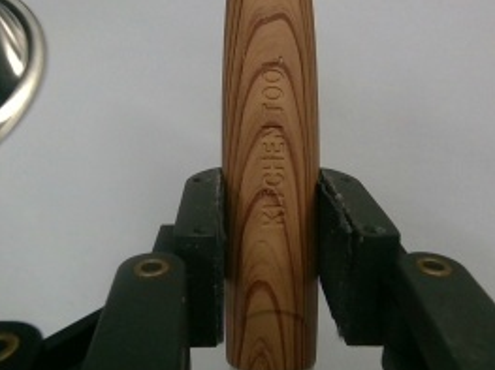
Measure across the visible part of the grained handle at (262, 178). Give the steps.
Real size ≈ 2.2 cm
Endpoints: (224, 178), (317, 178)
Size in the image = 317 - 224 = 93 px
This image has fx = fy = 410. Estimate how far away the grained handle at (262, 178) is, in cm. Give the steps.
Distance from the camera = focal length × real size / size in the image = 410 × 2.2 / 93 = 9.7 cm
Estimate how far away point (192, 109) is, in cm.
19.9
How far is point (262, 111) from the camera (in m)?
0.096
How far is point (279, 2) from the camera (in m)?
0.097
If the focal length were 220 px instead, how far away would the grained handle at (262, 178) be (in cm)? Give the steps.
Distance from the camera = focal length × real size / size in the image = 220 × 2.2 / 93 = 5.2 cm
